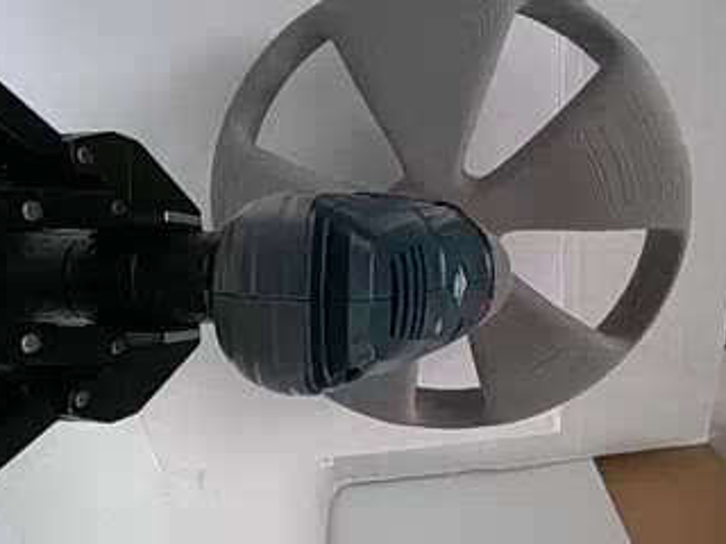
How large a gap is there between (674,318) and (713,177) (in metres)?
0.316

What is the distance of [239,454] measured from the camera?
19.07 inches

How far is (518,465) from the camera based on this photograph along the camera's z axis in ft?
3.985

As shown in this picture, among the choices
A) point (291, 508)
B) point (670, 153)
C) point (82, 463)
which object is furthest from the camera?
point (291, 508)

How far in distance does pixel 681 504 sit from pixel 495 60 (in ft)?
4.046

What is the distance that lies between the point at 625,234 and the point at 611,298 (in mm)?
145

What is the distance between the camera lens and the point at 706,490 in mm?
1078

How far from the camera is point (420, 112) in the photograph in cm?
26.5

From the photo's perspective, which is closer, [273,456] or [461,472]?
[273,456]

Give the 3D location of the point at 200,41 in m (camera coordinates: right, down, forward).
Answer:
(-0.111, -0.159, 0.345)

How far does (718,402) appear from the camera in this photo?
47.76 inches

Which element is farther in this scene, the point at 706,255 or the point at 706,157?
the point at 706,255

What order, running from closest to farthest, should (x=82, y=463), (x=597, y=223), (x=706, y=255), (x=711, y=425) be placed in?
(x=597, y=223), (x=82, y=463), (x=706, y=255), (x=711, y=425)

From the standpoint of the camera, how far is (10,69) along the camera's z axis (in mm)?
357

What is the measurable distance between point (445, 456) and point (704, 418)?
0.651 metres

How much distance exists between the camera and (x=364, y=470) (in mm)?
1221

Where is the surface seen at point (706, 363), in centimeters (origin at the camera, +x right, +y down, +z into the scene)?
(81.0, 21.7, 109.1)

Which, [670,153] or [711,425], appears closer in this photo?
[670,153]

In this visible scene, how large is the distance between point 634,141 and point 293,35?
0.630 feet

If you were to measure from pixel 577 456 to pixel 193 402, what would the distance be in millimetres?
1074

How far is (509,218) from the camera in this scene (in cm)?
28.8

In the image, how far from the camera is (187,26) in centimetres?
34.2

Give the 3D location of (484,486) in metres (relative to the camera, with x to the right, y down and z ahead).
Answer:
(0.303, 0.533, 1.191)
